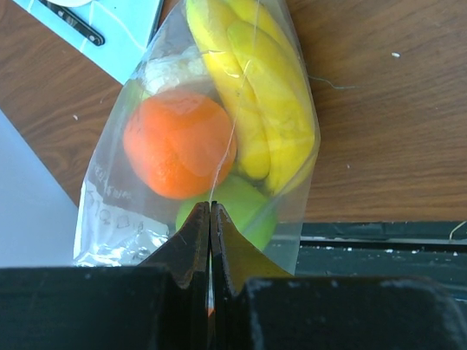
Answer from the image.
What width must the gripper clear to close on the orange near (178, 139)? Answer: 7.3 cm
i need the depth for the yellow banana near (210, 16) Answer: 24.0 cm
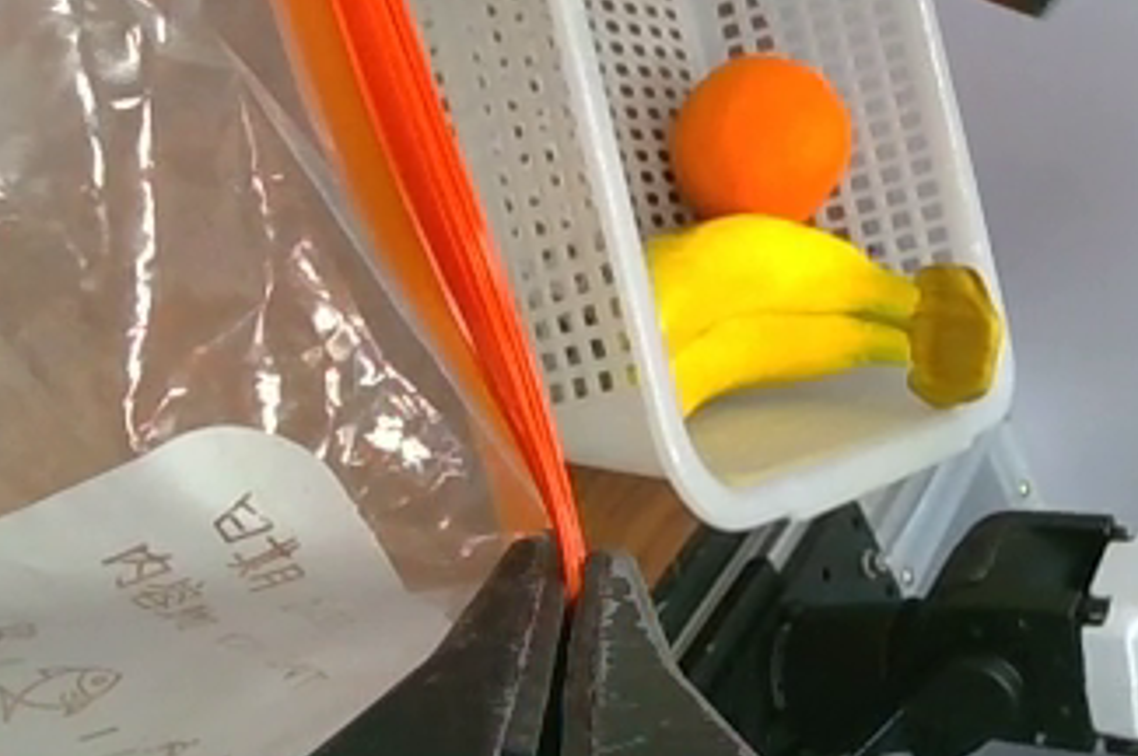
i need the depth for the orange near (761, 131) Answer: 55.5 cm
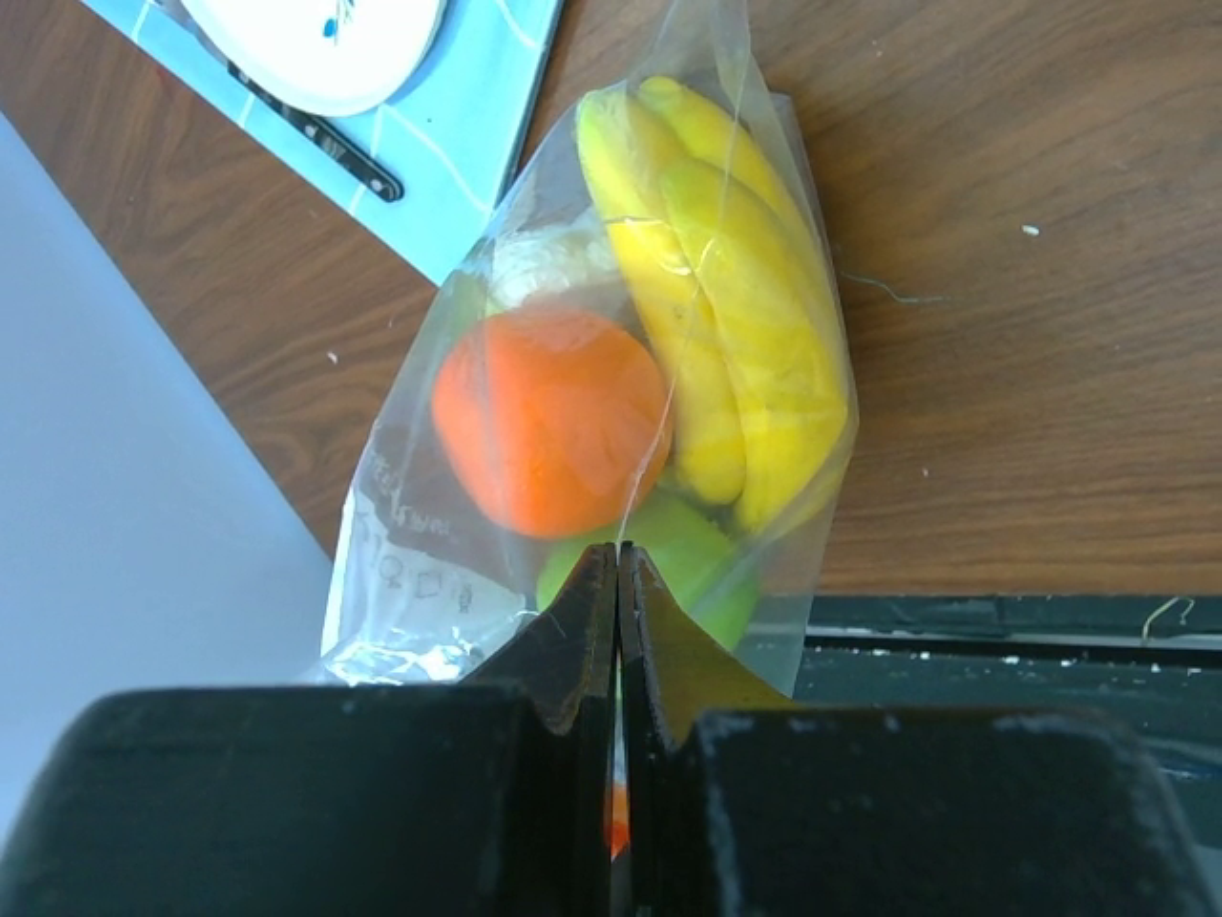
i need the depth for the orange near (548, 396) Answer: 22.7 cm
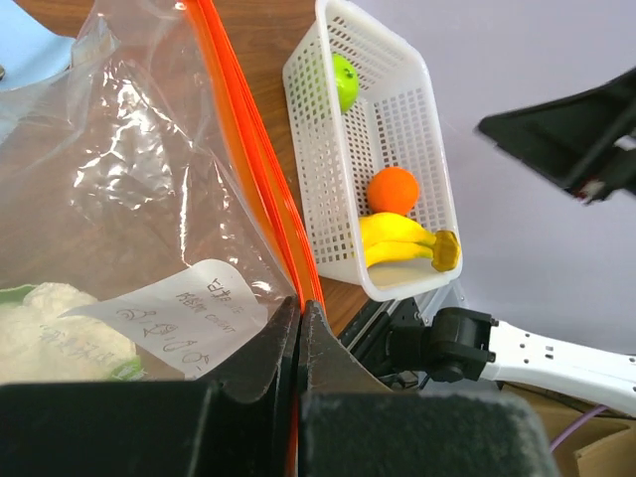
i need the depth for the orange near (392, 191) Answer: 54.8 cm
